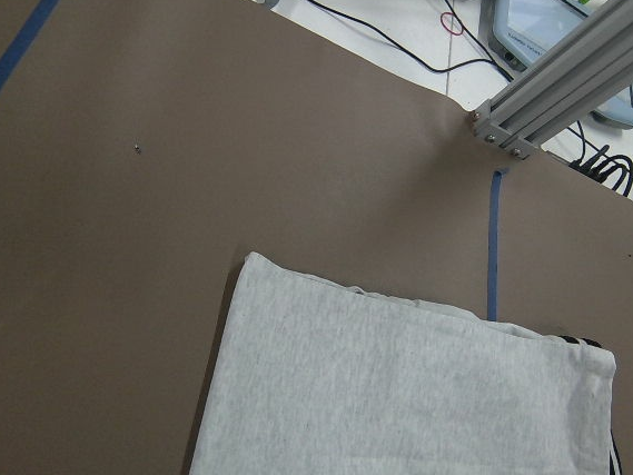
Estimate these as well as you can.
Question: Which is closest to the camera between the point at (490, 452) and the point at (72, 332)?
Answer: the point at (72, 332)

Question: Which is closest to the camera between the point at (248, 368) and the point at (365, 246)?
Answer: the point at (248, 368)

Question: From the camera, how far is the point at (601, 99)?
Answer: 43.4 cm

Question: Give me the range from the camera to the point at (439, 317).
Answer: 40.5 cm

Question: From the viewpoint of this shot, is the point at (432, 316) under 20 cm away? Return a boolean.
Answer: false

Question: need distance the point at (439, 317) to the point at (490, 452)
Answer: 10.4 cm

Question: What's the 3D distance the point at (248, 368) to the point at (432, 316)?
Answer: 15.3 cm

